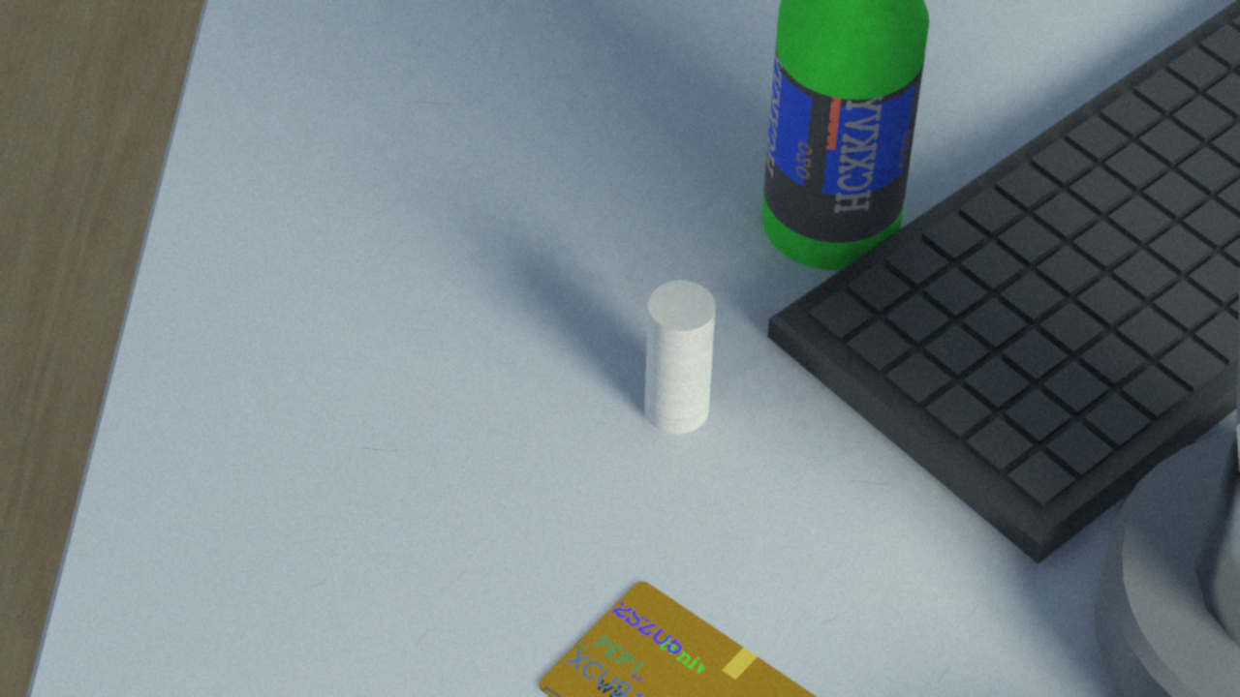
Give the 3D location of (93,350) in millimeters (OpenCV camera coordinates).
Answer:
(-379, 2, 1911)

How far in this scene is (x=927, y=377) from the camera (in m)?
0.908

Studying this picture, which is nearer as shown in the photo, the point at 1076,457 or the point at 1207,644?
the point at 1207,644

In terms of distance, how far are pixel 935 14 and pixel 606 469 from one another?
26.2 centimetres

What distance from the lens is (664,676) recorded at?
33.37 inches

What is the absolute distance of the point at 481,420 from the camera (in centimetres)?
91.5

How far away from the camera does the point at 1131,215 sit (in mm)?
958

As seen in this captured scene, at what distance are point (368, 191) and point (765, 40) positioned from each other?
0.172 m

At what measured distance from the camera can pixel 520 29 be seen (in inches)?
40.98

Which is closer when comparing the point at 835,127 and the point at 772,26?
the point at 835,127

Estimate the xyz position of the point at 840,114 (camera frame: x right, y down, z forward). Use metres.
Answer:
(0.075, -0.079, 0.901)

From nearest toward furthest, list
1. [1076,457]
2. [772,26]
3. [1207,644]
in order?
[1207,644] < [1076,457] < [772,26]

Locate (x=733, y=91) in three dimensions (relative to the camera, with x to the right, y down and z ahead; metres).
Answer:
(0.044, -0.099, 1.020)

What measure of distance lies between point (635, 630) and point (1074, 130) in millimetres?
270

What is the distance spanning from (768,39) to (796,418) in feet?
0.624

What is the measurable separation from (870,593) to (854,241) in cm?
14.3

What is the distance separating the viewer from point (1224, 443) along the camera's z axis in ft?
2.849

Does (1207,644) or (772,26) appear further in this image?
(772,26)

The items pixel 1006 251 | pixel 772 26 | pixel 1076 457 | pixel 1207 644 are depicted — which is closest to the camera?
pixel 1207 644

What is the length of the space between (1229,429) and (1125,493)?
0.169 ft

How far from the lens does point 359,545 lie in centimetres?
88.0

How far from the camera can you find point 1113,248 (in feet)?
3.109

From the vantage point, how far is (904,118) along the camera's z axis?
0.914m
